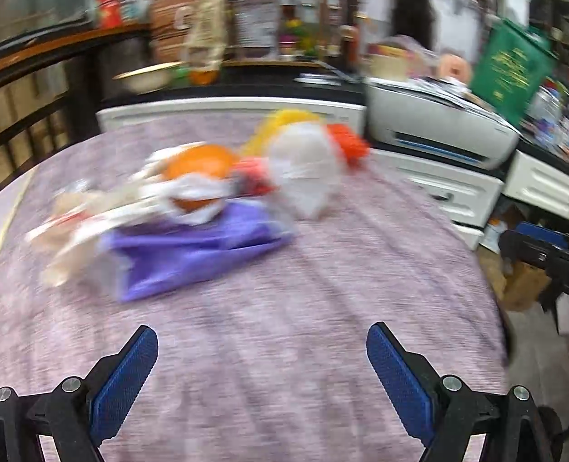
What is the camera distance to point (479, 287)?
20.1 centimetres

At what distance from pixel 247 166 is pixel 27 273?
250 mm

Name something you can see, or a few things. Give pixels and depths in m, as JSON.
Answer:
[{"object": "round table", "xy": [262, 399], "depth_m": 0.136}, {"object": "purple bag", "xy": [189, 249], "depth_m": 0.179}, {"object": "white wad", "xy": [307, 172], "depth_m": 0.231}]

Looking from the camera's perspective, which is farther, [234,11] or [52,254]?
[234,11]

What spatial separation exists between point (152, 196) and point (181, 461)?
17.6 cm

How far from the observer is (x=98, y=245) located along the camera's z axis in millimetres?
148

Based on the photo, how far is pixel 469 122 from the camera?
51.0cm

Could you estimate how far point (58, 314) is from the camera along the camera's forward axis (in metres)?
0.163

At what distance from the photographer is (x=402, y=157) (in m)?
0.653

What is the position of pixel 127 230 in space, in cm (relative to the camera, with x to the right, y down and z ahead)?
(-10.0, -0.2, 15.9)

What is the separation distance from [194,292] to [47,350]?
0.426ft

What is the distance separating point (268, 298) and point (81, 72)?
142.6 cm

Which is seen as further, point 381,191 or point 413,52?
point 413,52

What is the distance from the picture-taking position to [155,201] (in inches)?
7.35

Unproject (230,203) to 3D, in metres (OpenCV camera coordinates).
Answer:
(-0.042, -0.022, 0.216)

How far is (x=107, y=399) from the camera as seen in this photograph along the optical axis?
58mm

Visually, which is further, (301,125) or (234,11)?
(234,11)

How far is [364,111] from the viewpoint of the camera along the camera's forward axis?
600 mm
